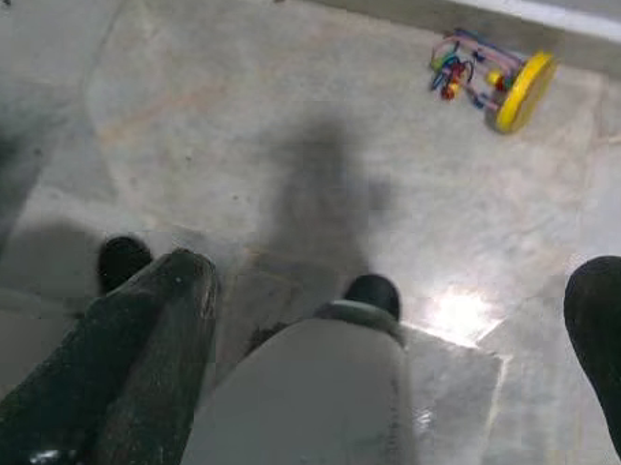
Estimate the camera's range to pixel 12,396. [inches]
~2.5 in.
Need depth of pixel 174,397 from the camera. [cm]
~7.7 cm.
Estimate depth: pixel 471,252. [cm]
~60.5 cm.
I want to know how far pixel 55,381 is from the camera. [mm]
~63 mm.
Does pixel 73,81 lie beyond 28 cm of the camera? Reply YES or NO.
YES.
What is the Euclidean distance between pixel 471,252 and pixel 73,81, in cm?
~51.5 cm.
